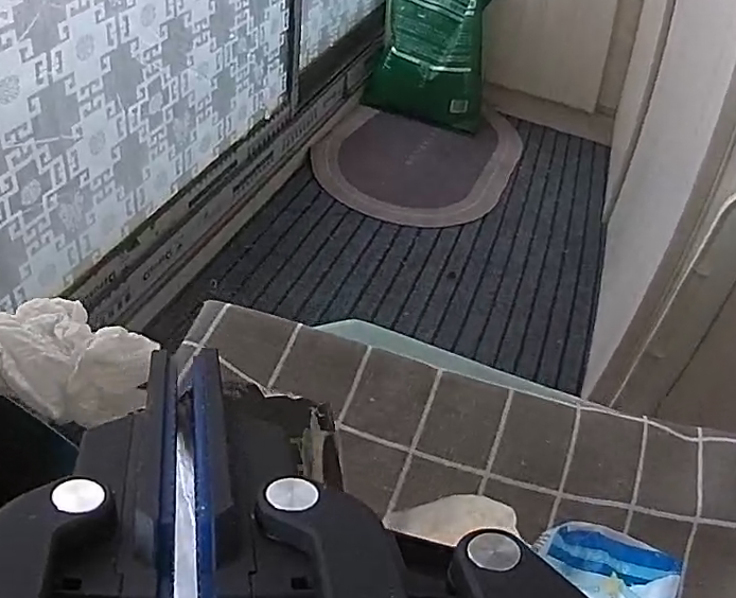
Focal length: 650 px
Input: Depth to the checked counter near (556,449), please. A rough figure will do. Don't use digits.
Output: twenty-six centimetres
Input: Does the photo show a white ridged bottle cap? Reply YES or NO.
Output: NO
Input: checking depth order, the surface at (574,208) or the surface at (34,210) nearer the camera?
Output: the surface at (34,210)
